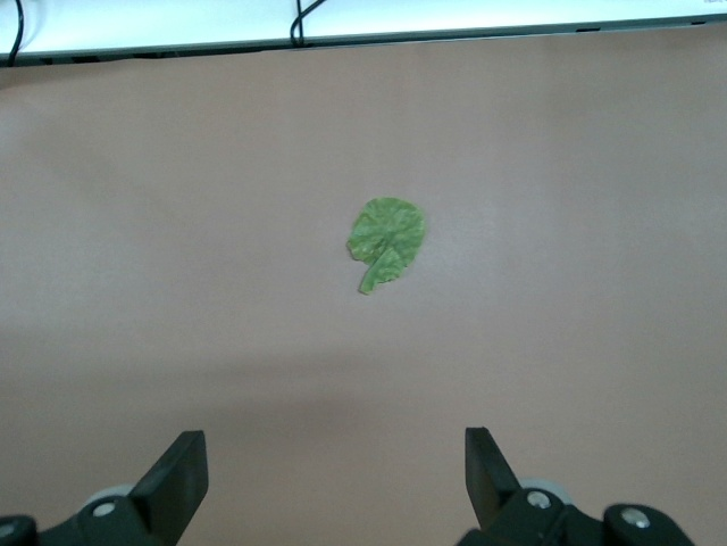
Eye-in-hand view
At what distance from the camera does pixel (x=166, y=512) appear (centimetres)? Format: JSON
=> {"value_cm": 11.9}
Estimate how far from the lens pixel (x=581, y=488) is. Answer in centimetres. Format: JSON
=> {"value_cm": 63.0}
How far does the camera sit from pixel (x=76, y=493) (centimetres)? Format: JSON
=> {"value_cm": 64.2}
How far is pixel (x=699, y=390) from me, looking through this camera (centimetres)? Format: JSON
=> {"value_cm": 63.4}
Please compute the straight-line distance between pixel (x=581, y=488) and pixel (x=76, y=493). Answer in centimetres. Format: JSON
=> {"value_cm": 73.8}
